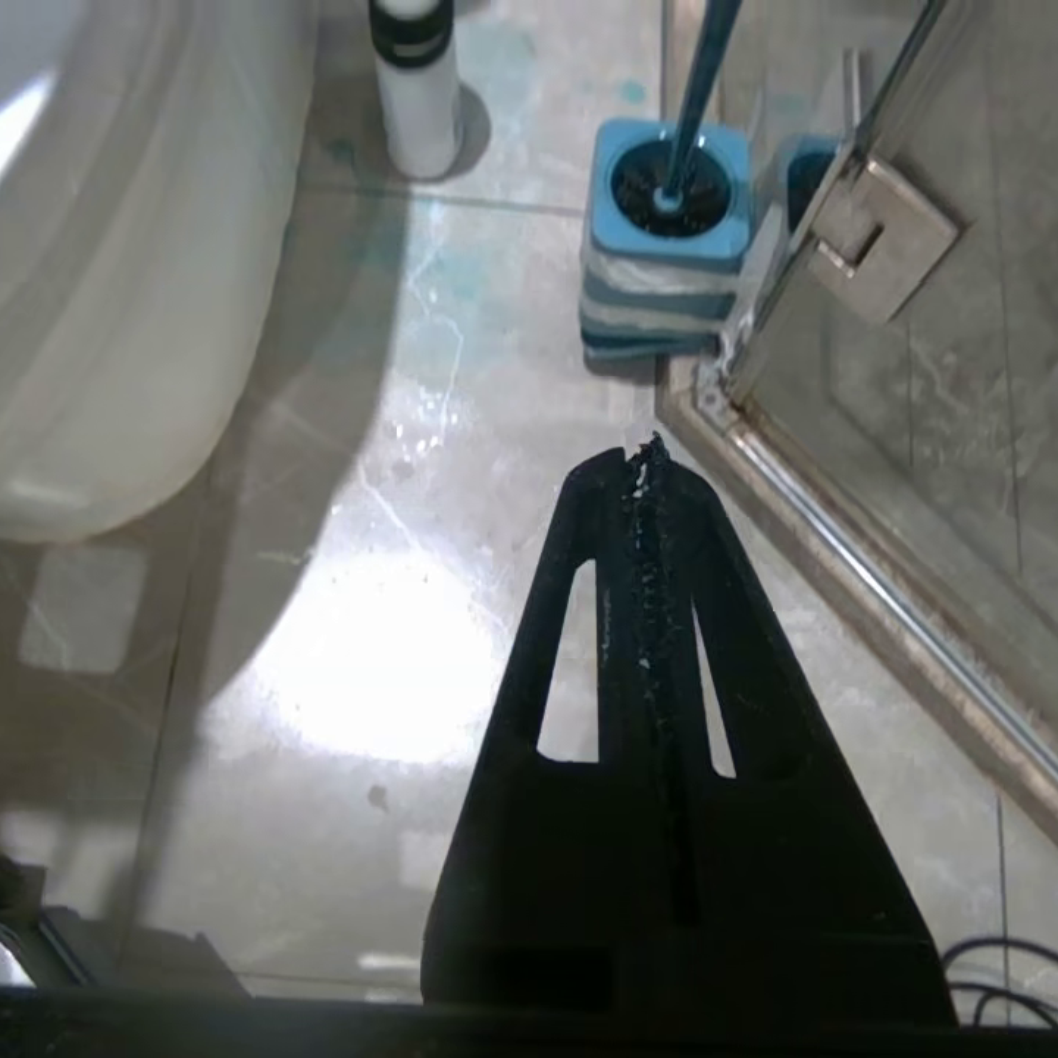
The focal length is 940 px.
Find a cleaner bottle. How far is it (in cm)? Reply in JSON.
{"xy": [415, 88], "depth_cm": 68.3}
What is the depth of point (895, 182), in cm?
41.6
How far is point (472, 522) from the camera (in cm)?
71.6
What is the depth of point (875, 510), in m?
0.66
